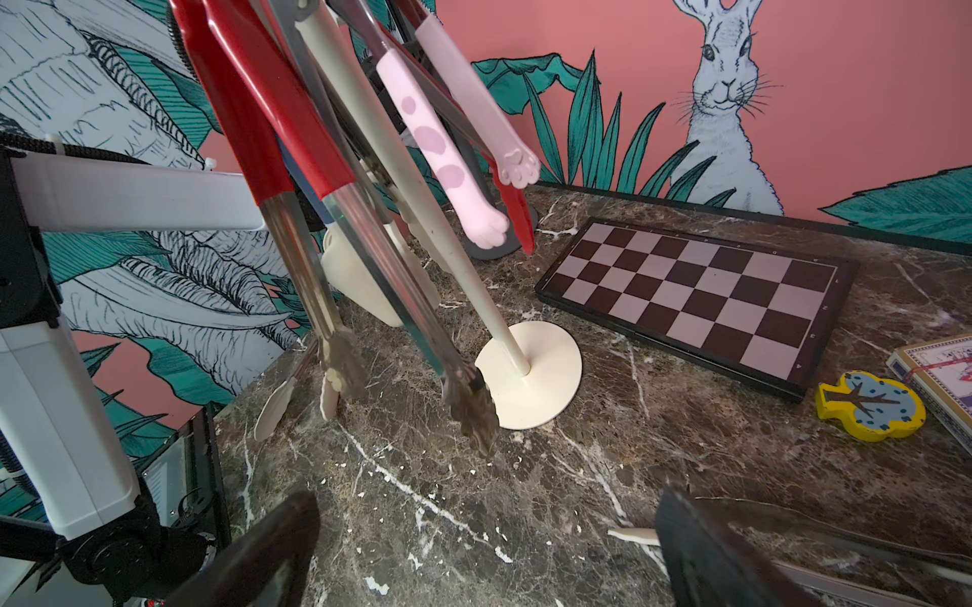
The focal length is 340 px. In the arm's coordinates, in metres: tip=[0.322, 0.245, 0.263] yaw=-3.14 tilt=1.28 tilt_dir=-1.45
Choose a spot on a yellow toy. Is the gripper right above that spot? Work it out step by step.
Yellow toy: at (879, 409)
Where the gripper would land: below the picture
Error right in the picture ≈ 0.235 m
Error up in the picture ≈ 0.107 m
Picture right, in the arm's axes = (cos(yaw), sin(yaw)) = (cos(-3.14), sin(-3.14)) = (-1.000, -0.002)
Picture up, in the arm's axes = (-sin(yaw), cos(yaw)) = (0.002, -1.000)
Move = error right * picture right + error up * picture up = 0.235 * (-1.000, -0.002) + 0.107 * (0.002, -1.000) = (-0.235, -0.107) m
Target = tip + move = (0.322, 0.245) + (-0.235, -0.107) = (0.087, 0.138) m
Distance to move = sqrt((-0.235)^2 + (-0.107)^2) = 0.258 m
Lined up (within 0.02 m)? 0.258 >= 0.02, so no
